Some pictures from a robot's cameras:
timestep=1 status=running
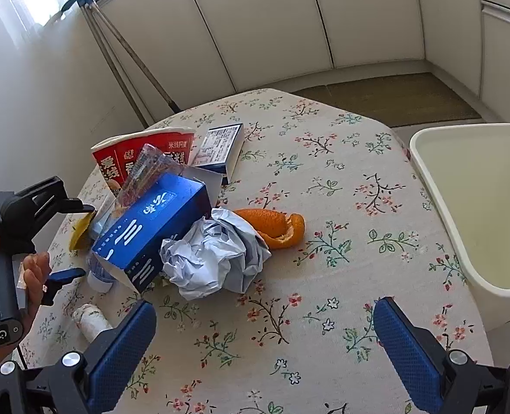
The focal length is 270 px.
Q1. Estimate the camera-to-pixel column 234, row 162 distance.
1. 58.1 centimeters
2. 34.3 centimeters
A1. 2

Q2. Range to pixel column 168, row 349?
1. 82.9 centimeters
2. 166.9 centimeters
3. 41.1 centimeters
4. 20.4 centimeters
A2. 4

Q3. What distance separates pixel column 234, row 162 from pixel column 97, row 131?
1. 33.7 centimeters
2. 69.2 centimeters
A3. 2

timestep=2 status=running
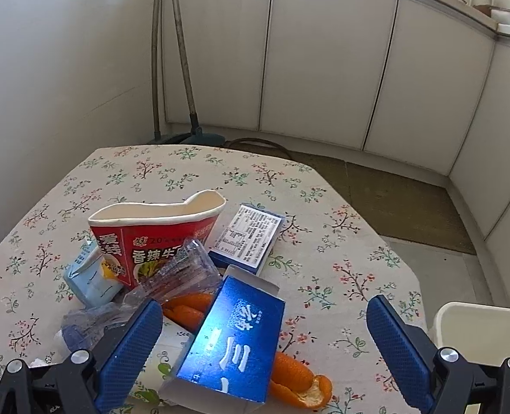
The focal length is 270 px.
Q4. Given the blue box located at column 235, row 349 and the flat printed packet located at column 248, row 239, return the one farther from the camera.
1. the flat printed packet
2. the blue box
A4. 1

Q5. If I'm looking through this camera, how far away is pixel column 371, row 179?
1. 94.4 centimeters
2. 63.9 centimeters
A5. 1

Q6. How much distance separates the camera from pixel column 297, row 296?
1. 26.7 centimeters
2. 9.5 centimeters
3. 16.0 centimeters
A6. 1

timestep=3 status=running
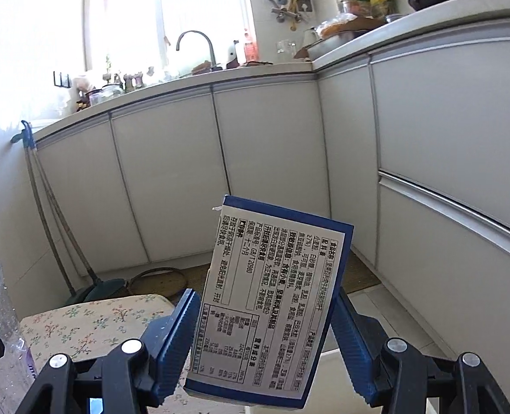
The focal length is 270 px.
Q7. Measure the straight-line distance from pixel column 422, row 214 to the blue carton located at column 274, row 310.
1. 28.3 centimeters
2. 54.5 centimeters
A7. 2

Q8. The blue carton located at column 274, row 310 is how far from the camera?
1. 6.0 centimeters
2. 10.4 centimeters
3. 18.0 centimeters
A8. 2

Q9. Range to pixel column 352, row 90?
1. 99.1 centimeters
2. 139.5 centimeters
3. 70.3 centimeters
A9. 3

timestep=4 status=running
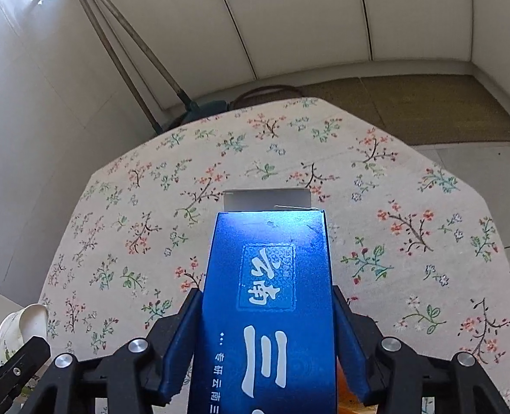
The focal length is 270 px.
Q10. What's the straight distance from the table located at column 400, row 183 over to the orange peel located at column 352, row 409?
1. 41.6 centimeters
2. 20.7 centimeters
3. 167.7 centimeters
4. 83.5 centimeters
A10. 2

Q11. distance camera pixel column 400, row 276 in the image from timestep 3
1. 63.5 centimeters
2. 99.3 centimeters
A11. 1

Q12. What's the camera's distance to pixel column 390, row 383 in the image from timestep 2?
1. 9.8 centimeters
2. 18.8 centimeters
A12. 2

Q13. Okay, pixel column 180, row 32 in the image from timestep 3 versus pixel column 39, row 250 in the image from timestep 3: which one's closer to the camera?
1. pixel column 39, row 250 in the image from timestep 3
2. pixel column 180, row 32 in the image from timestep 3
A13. 1

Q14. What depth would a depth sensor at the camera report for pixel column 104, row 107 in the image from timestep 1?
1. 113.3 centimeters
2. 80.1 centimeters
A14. 2

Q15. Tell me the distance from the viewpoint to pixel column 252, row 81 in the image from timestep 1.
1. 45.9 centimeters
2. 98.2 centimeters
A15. 2

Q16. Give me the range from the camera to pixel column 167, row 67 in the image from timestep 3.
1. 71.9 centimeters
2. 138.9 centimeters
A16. 2

